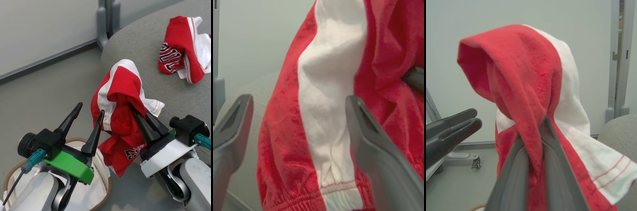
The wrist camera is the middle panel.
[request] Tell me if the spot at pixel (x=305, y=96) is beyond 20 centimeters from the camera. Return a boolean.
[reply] false
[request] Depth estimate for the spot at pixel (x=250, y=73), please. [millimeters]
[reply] 897 millimeters
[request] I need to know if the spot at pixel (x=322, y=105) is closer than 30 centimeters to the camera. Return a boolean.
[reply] true
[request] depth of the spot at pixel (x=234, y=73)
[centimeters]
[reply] 81.8 centimeters
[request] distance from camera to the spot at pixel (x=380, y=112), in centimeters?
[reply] 14.3 centimeters
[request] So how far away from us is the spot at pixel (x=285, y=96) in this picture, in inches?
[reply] 5.6 inches
